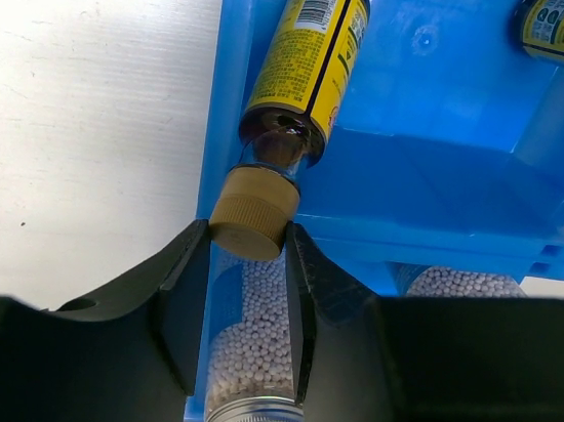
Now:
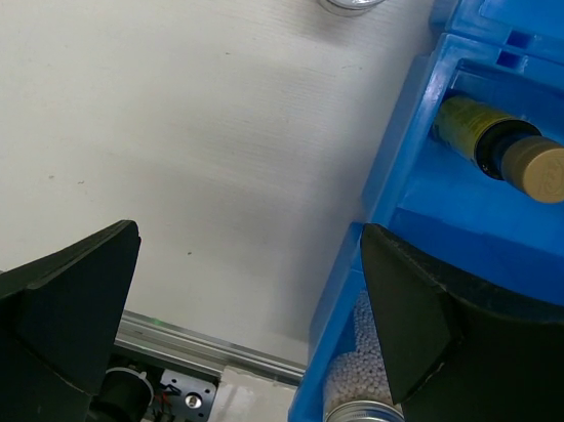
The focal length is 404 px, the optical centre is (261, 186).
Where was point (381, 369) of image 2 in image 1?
[277, 341]
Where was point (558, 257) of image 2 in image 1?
[484, 150]
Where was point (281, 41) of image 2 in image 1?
out of view
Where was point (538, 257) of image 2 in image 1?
[462, 154]
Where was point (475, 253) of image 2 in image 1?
[382, 164]
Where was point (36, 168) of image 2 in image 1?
out of view
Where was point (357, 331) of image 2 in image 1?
[246, 291]
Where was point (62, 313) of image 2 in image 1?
on the gripper
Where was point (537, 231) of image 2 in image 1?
[459, 122]
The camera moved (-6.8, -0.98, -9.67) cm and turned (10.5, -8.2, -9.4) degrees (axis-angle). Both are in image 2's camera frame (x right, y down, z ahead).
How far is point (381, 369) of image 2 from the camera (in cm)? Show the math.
Same point in image 1: (277, 341)
Lens distortion: small
With the camera's turn undone = (277, 341) rotated by (-10.5, 8.2, 9.4) degrees = (305, 441)
Disparity in x = 305 - 381 = -76 px
Pixels from centre = 305 - 261 = 44 px
Depth = (focal length · move right - pixels from centre · move ahead) / disparity = (404 · (-6.8) - 44 · (-9.67)) / (-76) = (-2747.2 - (-425.48)) / (-76) = -2321.72 / (-76) = 30.5 cm
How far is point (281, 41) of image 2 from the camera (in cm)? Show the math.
Same point in image 1: out of view, so can't triangulate
Estimated depth ≈ 33.0 cm
